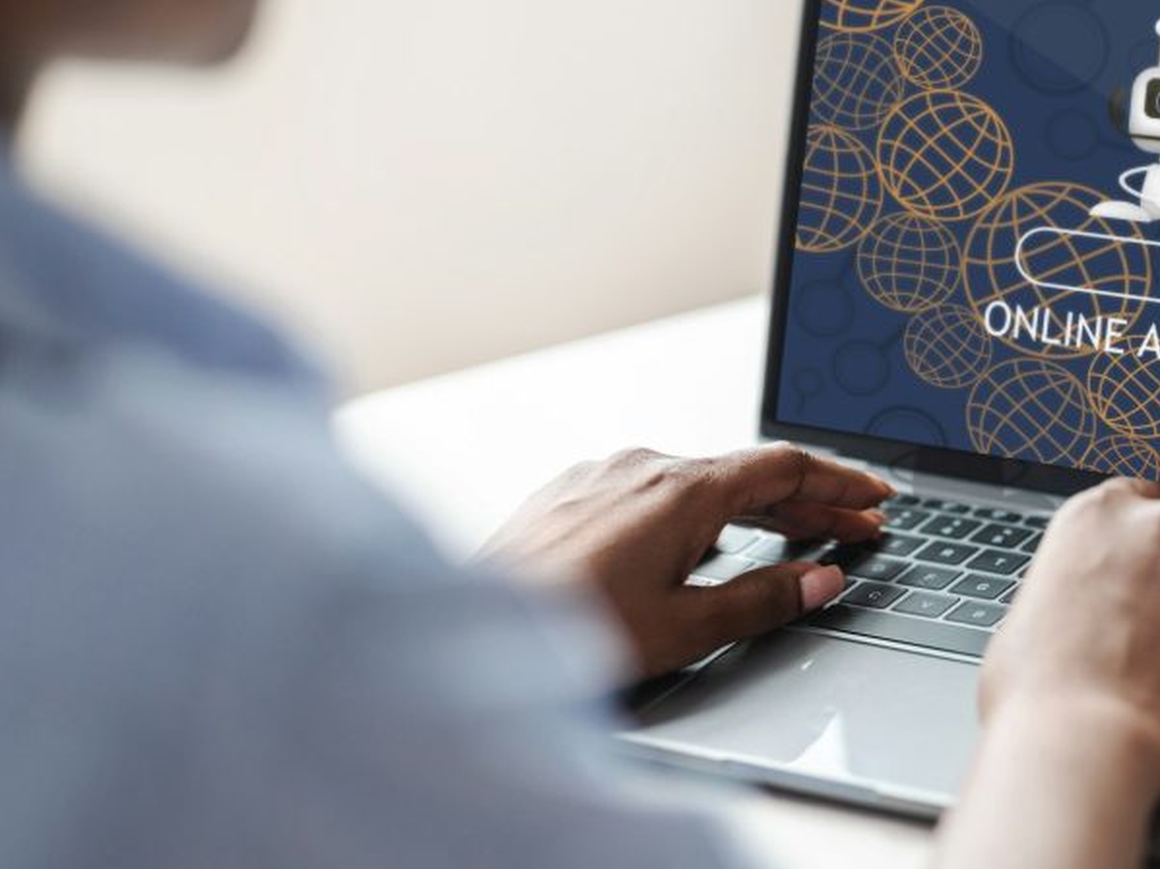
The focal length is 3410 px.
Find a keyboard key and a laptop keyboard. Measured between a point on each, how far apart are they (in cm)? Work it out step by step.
Keyboard key: at (901, 629), depth ≈ 105.6 cm
Laptop keyboard: at (990, 555), depth ≈ 111.4 cm
Gap in the image plane ≈ 3.5 cm
Depth gap = 111.4 - 105.6 = 5.8 cm
Distance = √(gap in the image plane² + depth gap²) = √(3.5² + 5.8²) = 6.8 cm
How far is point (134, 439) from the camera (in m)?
0.690
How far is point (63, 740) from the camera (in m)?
0.679
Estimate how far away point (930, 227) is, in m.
1.179
